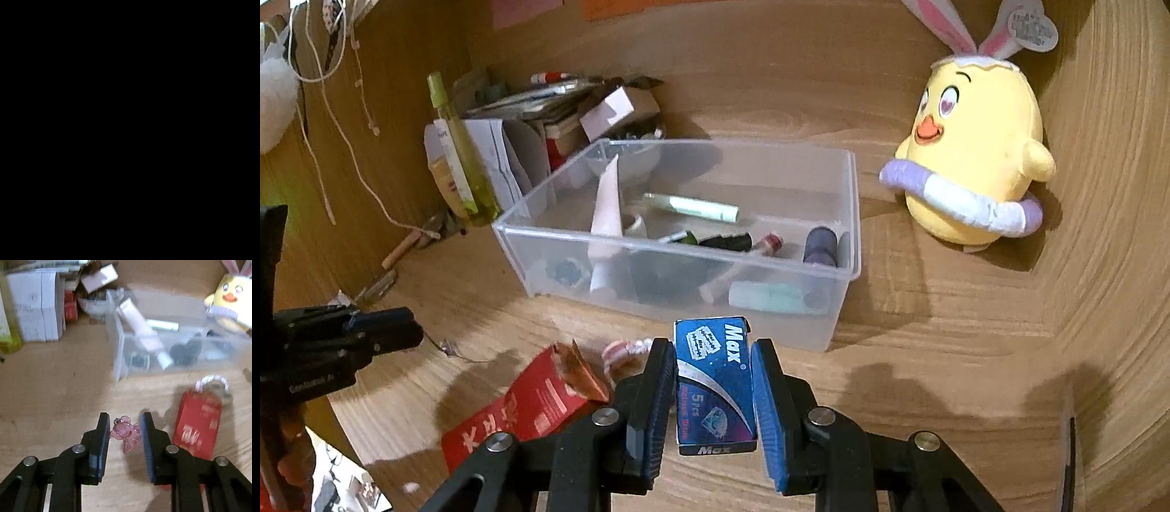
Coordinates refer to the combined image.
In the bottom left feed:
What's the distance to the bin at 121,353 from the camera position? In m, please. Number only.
0.200
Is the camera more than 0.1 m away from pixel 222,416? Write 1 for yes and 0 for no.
1
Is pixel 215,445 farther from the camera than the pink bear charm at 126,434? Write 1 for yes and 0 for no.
1
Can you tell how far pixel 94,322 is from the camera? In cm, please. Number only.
33.9
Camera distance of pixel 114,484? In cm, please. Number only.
14.9
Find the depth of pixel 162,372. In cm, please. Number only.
25.5
